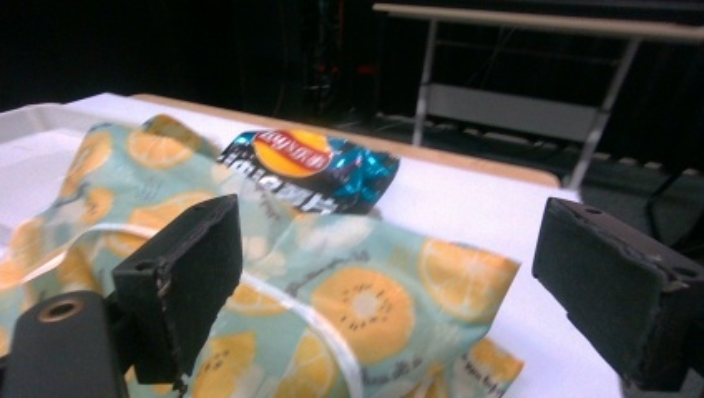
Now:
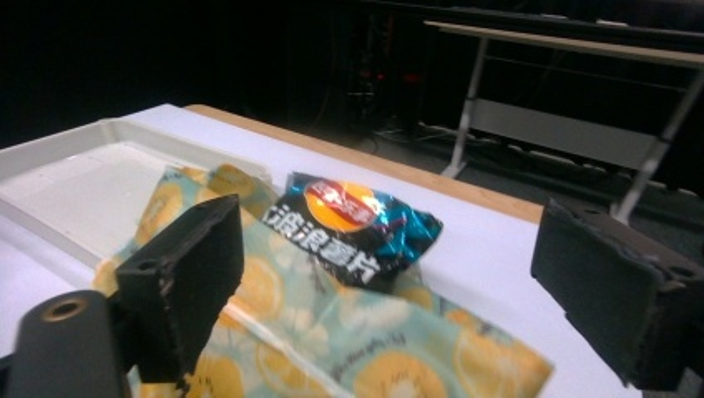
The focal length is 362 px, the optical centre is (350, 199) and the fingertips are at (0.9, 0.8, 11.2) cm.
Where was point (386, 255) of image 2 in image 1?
[343, 196]
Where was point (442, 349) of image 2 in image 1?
[407, 260]
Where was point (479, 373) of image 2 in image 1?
[446, 278]
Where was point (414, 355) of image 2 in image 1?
[378, 271]
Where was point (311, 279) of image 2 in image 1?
[262, 206]
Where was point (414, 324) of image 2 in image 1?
[377, 239]
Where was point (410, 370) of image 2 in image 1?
[374, 284]
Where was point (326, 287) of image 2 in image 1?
[279, 213]
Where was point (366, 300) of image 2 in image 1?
[324, 222]
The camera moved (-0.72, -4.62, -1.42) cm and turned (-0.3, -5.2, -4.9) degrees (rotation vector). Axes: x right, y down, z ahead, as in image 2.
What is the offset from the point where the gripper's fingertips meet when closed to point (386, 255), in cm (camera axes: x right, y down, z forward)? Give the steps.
Same point in image 1: (343, 196)
Lens distortion: small
With the camera's turn undone = (343, 196) rotated by (0.3, 5.2, 4.9) degrees = (376, 195)
Shift in y = 195 - 255 = -60 px
Pixels from centre = 195 - 199 = -4 px
Depth = (focal length * move down - pixels from centre * move ahead) / shift = (362 * (-4.62) - (-4) * (-1.42)) / (-60) = (-1672.44 - 5.68) / (-60) = -1678.12 / (-60) = 28.0 cm
Right of the camera = (x - centre x) * depth / focal length = (386 - 350) * 28.0 / 362 = 2.8 cm
Down from the camera = (y - centre y) * depth / focal length = (255 - 199) * 28.0 / 362 = 4.3 cm
From the fingertips = (right, down, depth) - fingertips = (2.8, 4.3, 28.0) - (0.9, 0.8, 11.2) = (1.9, 3.5, 16.8) cm
Would closing now pinch that exact spot? no
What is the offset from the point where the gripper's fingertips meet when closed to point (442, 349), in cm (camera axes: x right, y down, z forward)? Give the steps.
Same point in image 1: (407, 260)
Lens distortion: small
With the camera's turn undone = (407, 260) rotated by (0.3, 5.2, 4.9) degrees = (436, 265)
Shift in y = 265 - 349 = -84 px
Pixels from centre = 265 - 199 = 66 px
Depth = (focal length * move down - pixels from centre * move ahead) / shift = (362 * (-4.62) - 66 * (-1.42)) / (-84) = (-1672.44 - (-93.72)) / (-84) = -1578.72 / (-84) = 18.8 cm
Right of the camera = (x - centre x) * depth / focal length = (442 - 350) * 18.8 / 362 = 4.8 cm
Down from the camera = (y - centre y) * depth / focal length = (349 - 199) * 18.8 / 362 = 7.8 cm
From the fingertips = (right, down, depth) - fingertips = (4.8, 7.8, 18.8) - (0.9, 0.8, 11.2) = (3.9, 7.0, 7.6) cm
Would closing now pinch that exact spot? no
